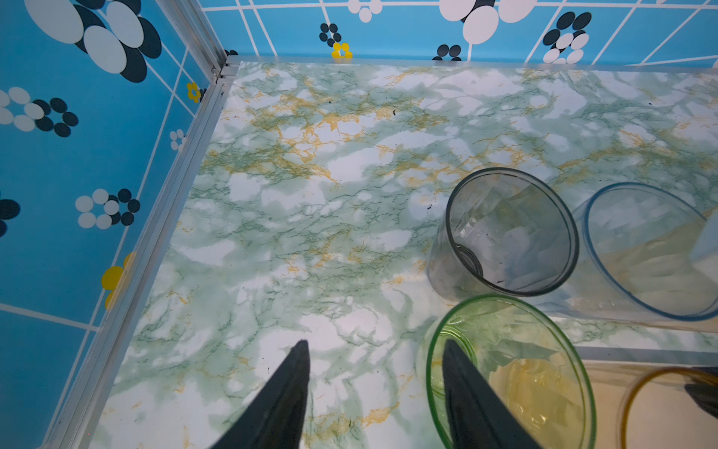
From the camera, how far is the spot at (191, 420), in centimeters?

24.7 centimeters.

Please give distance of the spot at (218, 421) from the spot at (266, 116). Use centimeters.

36.6 centimeters.

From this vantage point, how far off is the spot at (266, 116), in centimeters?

39.7 centimeters.

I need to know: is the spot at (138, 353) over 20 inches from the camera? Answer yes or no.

No.

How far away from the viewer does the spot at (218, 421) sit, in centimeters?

24.6 centimeters.

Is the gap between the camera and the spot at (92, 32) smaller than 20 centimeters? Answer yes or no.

No.

